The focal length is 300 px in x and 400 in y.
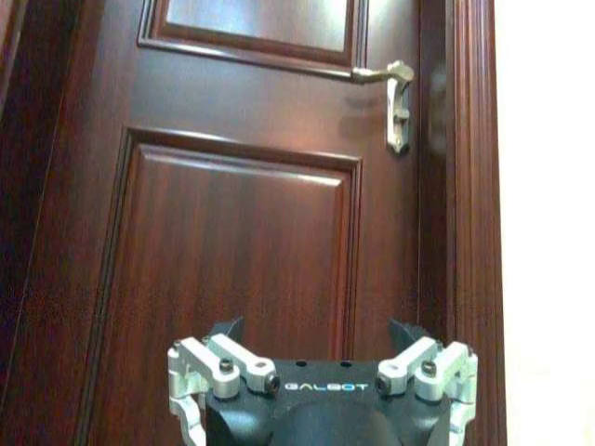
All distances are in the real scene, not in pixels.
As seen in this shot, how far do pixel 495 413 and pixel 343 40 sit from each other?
55.4 cm

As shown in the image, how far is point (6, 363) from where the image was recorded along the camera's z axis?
18.18 inches

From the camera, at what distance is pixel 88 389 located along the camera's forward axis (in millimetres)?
494

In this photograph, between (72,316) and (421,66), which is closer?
(72,316)

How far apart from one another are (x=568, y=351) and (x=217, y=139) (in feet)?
2.104

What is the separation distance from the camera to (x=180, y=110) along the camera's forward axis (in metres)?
0.563

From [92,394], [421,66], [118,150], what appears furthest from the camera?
[421,66]

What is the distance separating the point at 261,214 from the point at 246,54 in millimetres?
243

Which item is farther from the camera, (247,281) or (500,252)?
(247,281)

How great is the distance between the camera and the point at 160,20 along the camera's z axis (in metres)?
0.584

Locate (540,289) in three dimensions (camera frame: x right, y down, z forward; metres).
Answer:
(0.383, 0.074, 0.475)

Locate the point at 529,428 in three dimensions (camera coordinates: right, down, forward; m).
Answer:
(0.341, 0.226, 0.444)

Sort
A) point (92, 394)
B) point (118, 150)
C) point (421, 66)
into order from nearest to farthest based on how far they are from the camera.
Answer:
point (92, 394), point (118, 150), point (421, 66)

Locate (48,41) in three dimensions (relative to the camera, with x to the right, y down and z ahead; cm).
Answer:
(-42.4, -23.5, 50.2)

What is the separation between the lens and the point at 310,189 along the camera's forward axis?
22.33 inches

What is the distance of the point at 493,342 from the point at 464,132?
0.816 ft

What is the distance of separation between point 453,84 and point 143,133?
21.90 inches

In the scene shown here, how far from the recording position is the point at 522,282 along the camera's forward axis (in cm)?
47.4

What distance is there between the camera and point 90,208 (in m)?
0.524

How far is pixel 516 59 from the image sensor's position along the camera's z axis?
527 millimetres

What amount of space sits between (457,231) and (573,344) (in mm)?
224

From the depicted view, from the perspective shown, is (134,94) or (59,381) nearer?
(59,381)

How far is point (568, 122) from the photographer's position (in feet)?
1.702
